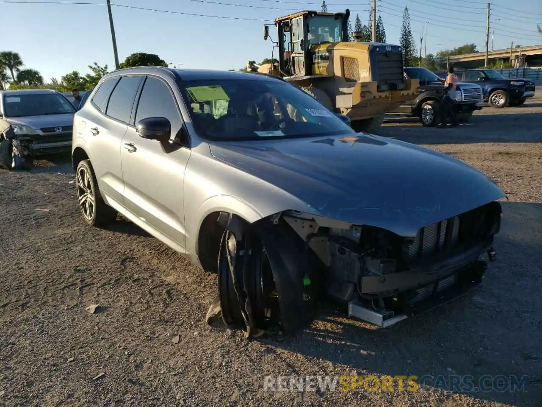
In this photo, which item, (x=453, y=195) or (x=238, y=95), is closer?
(x=453, y=195)

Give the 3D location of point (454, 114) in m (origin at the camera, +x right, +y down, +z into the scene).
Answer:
(6.07, -2.93, 14.89)

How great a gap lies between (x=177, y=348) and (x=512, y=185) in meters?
5.91

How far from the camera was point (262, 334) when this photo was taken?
3.01 meters

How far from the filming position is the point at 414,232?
7.89ft

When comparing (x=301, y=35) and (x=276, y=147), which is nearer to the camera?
(x=276, y=147)

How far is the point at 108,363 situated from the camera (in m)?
2.81

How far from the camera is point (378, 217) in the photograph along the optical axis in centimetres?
244

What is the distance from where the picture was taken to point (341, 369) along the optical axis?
273cm

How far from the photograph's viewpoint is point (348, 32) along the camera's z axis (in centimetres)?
1289

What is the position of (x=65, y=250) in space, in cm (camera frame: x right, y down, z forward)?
(-215, 49, 472)

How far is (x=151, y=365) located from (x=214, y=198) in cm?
111

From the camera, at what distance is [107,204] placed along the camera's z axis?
4.93 m

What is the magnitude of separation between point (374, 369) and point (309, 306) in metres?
0.53

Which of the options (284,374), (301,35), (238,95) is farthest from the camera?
(301,35)

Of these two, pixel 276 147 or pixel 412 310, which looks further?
pixel 276 147

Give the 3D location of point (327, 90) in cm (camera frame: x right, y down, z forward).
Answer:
(153, -307, 1220)

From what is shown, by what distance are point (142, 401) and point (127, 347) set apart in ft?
1.86

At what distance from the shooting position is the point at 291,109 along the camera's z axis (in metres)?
4.14

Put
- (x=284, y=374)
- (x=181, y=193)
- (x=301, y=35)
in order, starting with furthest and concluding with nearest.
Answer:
(x=301, y=35) → (x=181, y=193) → (x=284, y=374)

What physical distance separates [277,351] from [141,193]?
73.1 inches

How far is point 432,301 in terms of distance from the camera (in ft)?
9.49

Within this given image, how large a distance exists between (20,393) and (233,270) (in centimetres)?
138
